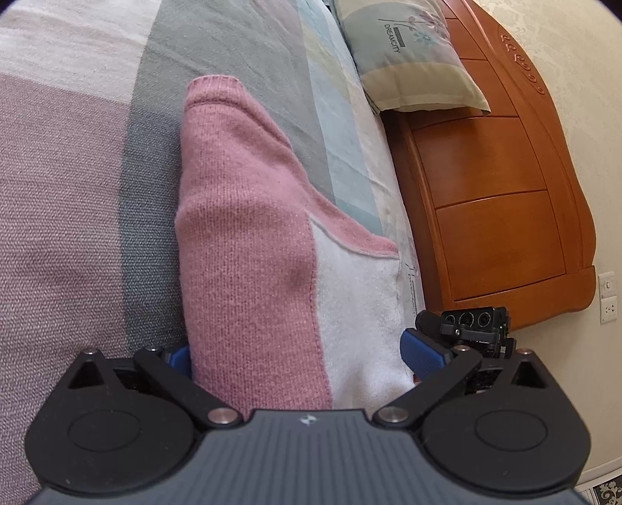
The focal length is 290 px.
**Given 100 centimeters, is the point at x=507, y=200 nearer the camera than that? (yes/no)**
yes

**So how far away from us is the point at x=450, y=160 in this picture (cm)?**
72.1

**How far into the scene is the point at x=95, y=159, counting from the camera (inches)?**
3.9

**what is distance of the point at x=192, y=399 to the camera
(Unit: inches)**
2.6

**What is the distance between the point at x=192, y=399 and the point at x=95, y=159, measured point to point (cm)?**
11.0

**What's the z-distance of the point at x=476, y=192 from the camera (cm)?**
69.6

